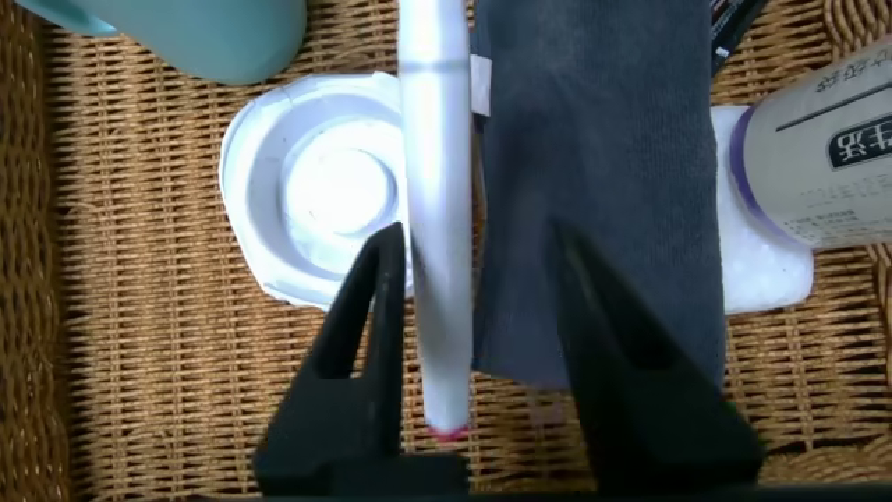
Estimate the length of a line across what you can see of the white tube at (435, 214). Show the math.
True span ≈ 1.5 cm
Opposite edges: (411, 216), (472, 213)
Span in the image = √((472 − 411)² + (216 − 213)²) = 61 px
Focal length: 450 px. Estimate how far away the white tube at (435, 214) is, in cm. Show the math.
Distance from the camera = focal length × true span / span in the image = 450 × 1.5 / 61 = 11.1 cm
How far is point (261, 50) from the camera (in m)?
0.193
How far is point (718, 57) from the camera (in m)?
0.202
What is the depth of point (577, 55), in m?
0.170
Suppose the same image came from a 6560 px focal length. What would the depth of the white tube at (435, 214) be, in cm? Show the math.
Distance from the camera = focal length × true span / span in the image = 6560 × 1.5 / 61 = 161.3 cm
